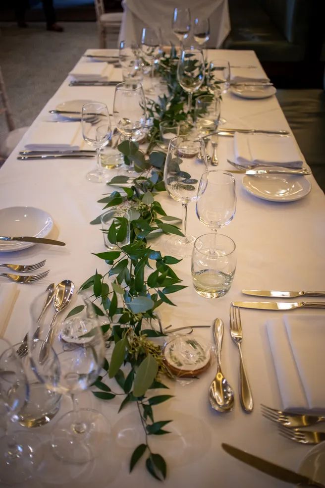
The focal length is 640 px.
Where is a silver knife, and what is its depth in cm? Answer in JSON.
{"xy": [270, 171], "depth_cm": 133.9}
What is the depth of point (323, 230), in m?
1.191
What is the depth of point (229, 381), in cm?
89.3
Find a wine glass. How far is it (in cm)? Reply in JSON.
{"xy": [75, 381], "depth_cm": 80.0}
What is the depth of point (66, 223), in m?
1.205
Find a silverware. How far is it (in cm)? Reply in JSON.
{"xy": [243, 374], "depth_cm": 89.4}
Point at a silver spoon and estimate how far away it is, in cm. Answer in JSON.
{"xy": [219, 381], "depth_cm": 88.4}
